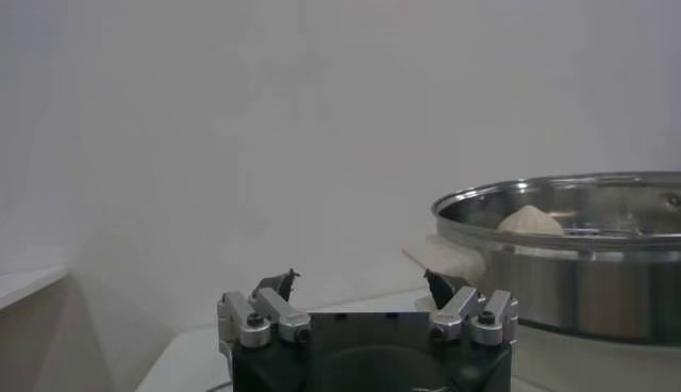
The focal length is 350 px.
Tell me whether the point at 466,247 is closer to the camera than the point at 514,151. Write 1 for yes and 0 for no.
Answer: 1
I want to know how far the point at 403,126 is from the camera. Measure in cm.
Answer: 65.7 centimetres
What is the distance between the camera and the point at 579,208, in cm?
Answer: 43.6 centimetres
I want to know how far the point at 71,140 is from the camera. Measure in cm.
Answer: 60.1 centimetres
Depth to the point at 148,47, please. Measure in cm.
Answer: 58.8 centimetres
So how far away from us is the point at 101,320 in this picture, in cm?
Answer: 66.0 centimetres
